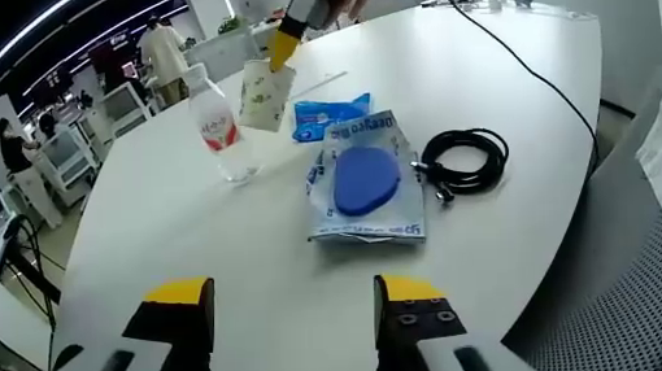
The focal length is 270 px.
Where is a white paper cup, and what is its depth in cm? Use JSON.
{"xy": [264, 96], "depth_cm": 32.3}
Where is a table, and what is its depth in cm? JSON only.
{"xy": [260, 239], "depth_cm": 28.8}
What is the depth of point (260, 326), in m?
0.199
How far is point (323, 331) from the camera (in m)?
0.180
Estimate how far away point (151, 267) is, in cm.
29.7
